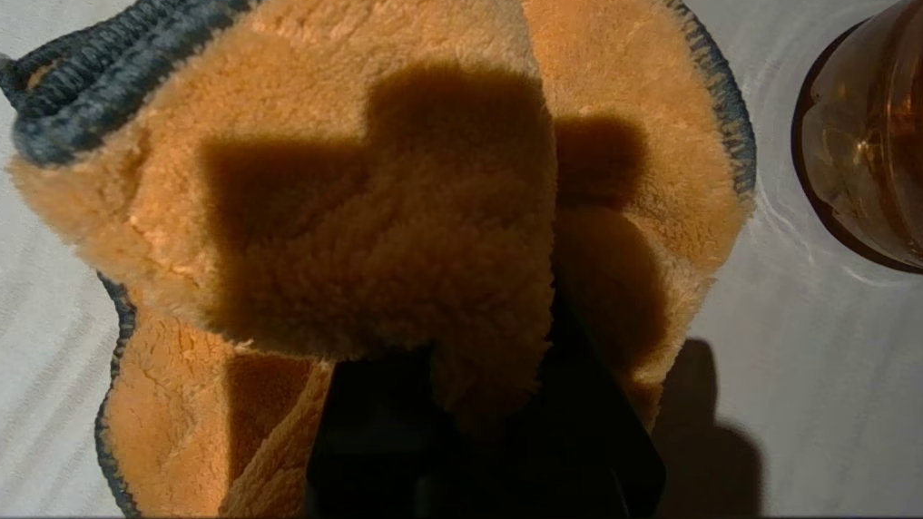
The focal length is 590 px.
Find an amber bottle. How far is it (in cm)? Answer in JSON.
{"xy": [891, 131], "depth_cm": 12.0}
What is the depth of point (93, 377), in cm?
15.0
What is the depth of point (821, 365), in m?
0.150
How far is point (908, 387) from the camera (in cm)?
15.0
